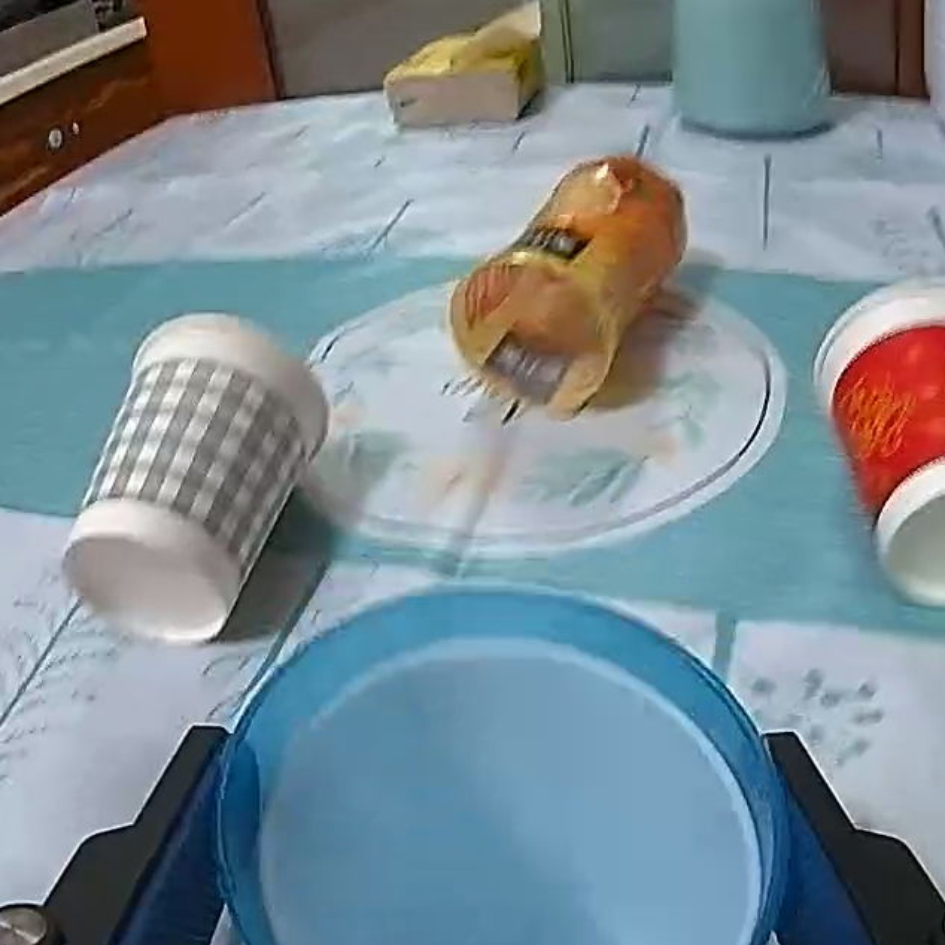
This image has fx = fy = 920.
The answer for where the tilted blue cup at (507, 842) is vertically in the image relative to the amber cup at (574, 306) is down.
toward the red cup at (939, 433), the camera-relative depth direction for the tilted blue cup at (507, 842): farther
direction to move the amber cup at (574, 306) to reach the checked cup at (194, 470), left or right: left
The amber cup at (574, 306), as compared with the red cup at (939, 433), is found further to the left in the image.
